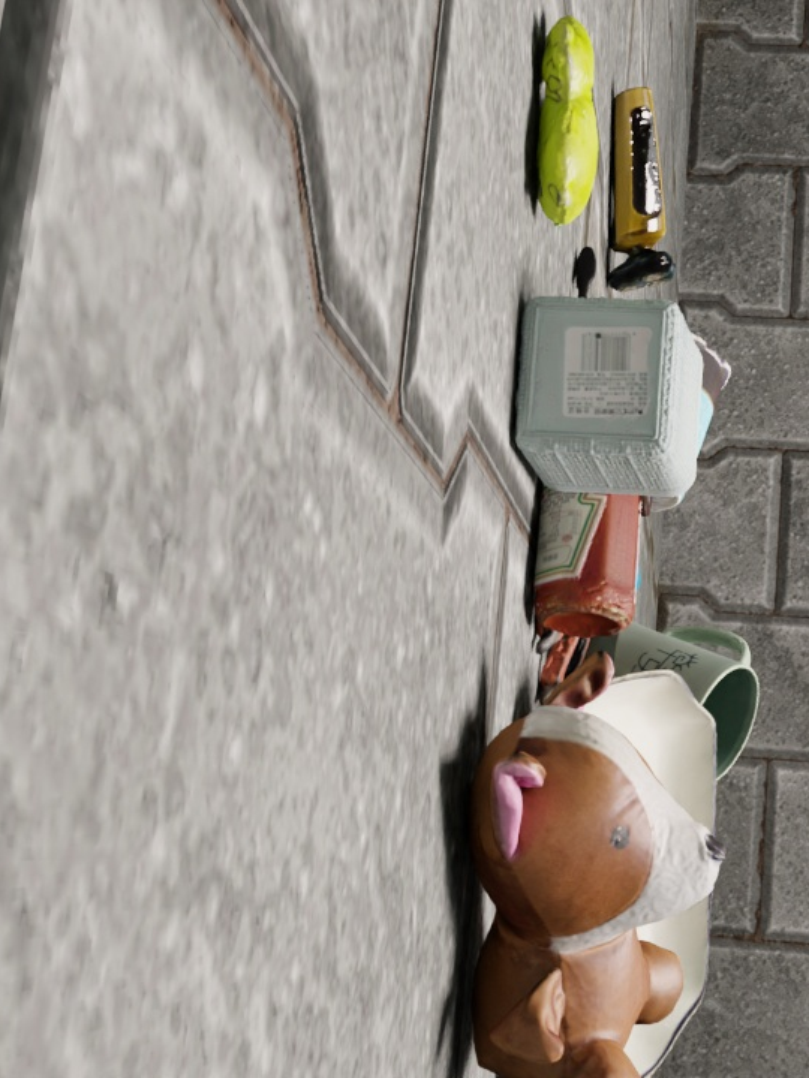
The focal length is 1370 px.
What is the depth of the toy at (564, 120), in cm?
69.9
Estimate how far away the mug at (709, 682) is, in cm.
91.0
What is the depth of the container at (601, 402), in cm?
71.9
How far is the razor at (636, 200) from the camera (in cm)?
114.3
